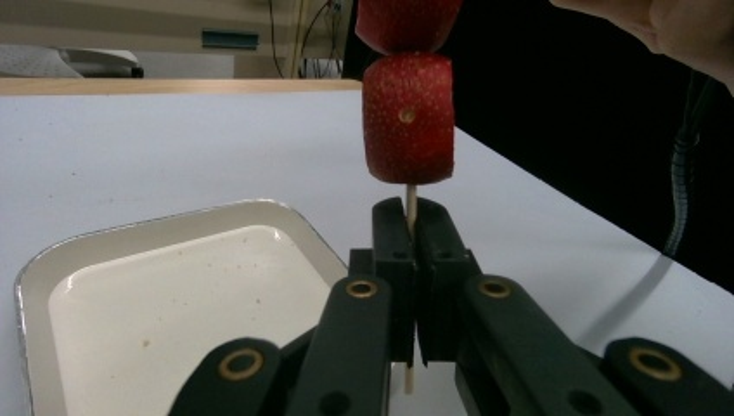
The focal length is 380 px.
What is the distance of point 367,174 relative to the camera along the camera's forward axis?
37.0 cm

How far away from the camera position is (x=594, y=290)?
0.997 feet

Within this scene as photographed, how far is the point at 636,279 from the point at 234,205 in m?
0.342

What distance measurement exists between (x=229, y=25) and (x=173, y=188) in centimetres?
132.4

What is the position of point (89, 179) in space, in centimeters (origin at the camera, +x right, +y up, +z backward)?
(-19.9, 2.1, -26.7)

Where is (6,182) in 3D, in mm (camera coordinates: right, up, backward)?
(-237, 17, -245)

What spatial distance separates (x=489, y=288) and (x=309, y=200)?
253 mm

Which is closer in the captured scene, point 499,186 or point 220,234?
point 220,234

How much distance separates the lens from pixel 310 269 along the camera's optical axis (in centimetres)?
24.5

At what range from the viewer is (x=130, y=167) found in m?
0.289

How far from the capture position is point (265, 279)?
0.751 ft

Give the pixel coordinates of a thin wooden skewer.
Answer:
(411, 198)

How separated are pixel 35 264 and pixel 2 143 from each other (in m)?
0.159

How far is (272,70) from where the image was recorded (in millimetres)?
1565

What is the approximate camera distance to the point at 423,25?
0.080 m

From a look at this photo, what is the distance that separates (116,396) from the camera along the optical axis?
0.160 meters

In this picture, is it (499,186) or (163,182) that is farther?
(499,186)

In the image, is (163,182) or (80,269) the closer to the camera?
(80,269)
